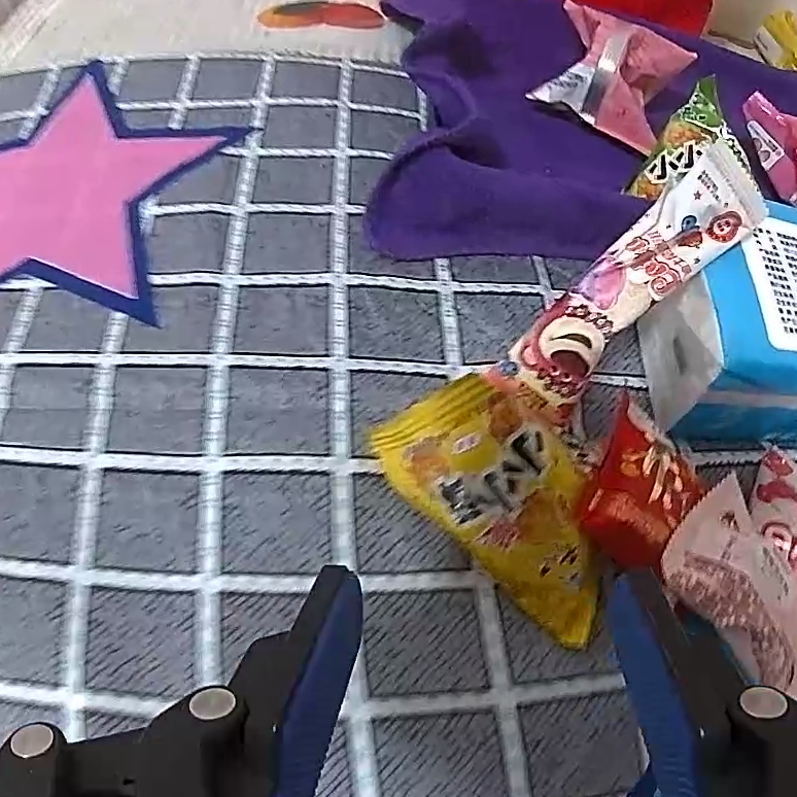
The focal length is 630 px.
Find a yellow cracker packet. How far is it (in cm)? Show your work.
Pixel: (472, 455)
Edge pixels: (414, 403), (595, 575)
Size in pixels = √((595 − 414)² + (575 − 403)²) = 250 px
Real size ≈ 7.3 cm
Depth = focal length × real size ÷ size in pixels = 630 × 7.3 ÷ 250 = 18.4 cm
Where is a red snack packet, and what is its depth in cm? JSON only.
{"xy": [643, 488], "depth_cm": 18.7}
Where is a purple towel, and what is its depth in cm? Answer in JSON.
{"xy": [506, 177], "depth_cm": 23.6}
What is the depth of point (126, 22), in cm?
30.1
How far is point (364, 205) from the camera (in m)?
0.258
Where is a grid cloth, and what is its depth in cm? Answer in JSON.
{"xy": [54, 512], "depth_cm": 16.7}
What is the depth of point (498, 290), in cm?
25.3
